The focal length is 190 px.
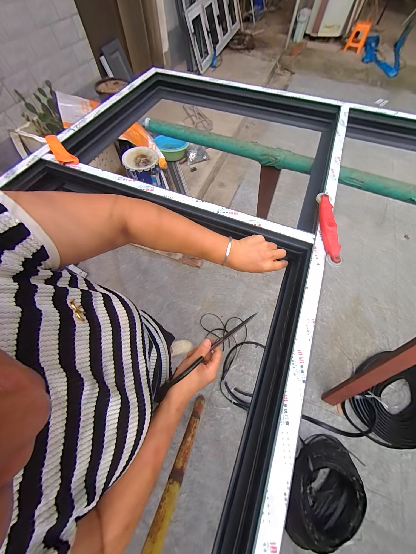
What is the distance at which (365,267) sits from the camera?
66.99 inches

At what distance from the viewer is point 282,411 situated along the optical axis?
0.260 metres

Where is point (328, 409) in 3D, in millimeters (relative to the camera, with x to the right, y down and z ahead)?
(807, 886, 1247)

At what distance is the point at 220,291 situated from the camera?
1.573 metres

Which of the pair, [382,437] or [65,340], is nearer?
[65,340]

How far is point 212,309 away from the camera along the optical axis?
4.980 feet

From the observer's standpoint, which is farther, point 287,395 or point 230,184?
point 230,184

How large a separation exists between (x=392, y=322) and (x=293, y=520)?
4.829 feet

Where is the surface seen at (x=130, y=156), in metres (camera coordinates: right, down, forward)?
(-0.640, -1.001, 1.542)

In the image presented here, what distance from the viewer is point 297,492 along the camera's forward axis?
99.8 centimetres

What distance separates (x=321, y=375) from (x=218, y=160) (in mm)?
2204

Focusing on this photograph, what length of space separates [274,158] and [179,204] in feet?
1.487

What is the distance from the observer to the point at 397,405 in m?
1.253

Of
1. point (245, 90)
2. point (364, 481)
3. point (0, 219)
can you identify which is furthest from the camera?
point (364, 481)

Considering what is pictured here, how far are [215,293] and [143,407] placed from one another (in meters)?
1.302

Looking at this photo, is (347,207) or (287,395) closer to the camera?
(287,395)

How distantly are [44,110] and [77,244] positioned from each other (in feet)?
7.742

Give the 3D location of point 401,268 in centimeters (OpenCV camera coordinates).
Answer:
(179.2, -7.7, 172.4)

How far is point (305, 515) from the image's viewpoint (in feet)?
3.077

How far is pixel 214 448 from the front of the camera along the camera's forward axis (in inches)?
46.37

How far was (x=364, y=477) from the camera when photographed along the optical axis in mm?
1107

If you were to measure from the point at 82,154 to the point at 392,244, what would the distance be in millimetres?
2511

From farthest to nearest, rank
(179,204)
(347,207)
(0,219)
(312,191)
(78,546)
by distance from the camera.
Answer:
(347,207) → (312,191) → (179,204) → (78,546) → (0,219)
